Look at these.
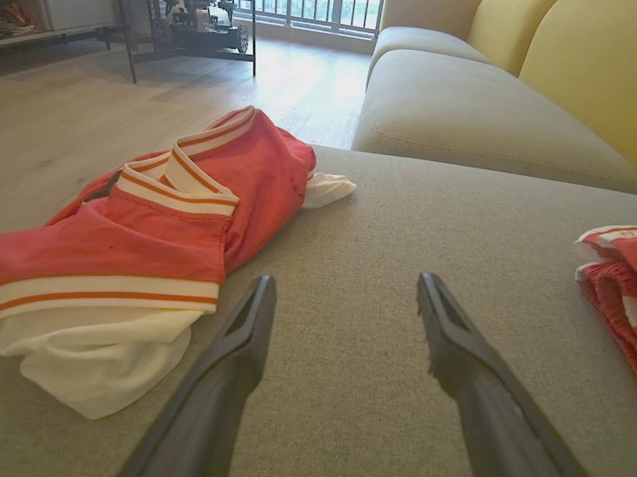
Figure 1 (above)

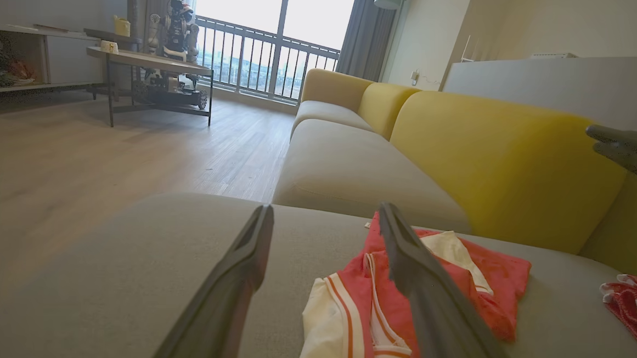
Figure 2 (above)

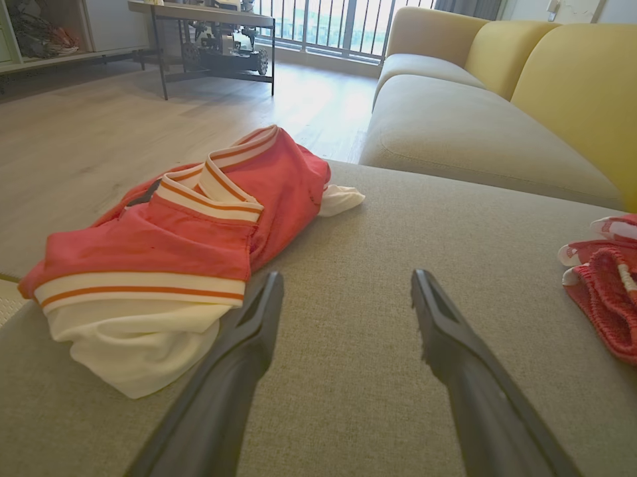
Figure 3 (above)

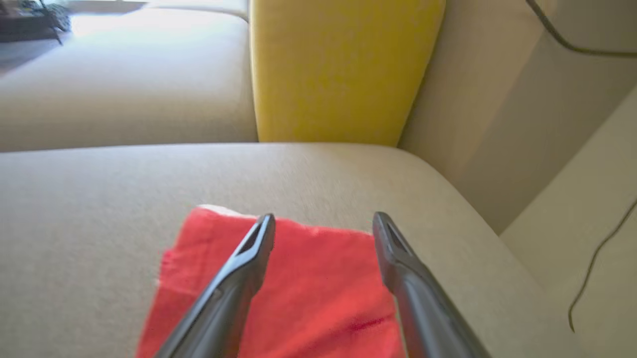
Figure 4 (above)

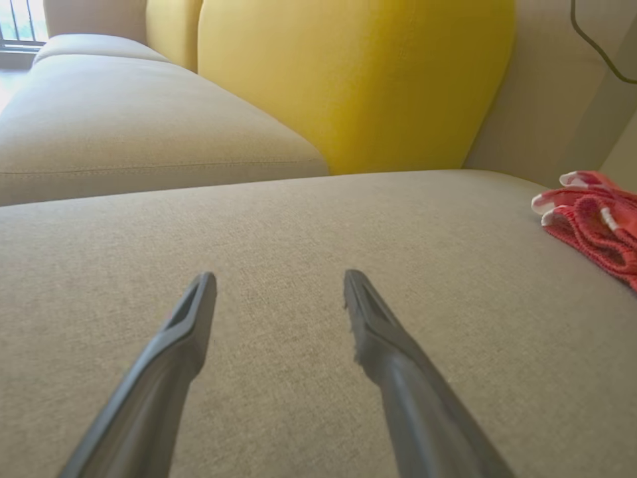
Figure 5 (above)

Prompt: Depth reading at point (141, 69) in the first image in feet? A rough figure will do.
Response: 7 ft

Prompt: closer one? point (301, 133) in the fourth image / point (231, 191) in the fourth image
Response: point (231, 191) in the fourth image

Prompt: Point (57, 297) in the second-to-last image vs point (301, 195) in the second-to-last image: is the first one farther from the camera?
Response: no

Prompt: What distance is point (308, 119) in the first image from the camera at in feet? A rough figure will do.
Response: 6 ft

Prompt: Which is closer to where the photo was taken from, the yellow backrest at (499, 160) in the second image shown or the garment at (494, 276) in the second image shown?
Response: the garment

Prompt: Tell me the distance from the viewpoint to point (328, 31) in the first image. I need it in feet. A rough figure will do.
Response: 12 ft

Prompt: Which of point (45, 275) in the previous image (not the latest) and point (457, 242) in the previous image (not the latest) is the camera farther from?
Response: point (457, 242) in the previous image (not the latest)

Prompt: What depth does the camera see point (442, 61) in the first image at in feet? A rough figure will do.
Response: 4 ft

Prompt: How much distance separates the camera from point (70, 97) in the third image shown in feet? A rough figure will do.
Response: 6 ft

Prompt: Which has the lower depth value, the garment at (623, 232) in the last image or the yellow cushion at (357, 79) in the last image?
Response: the garment

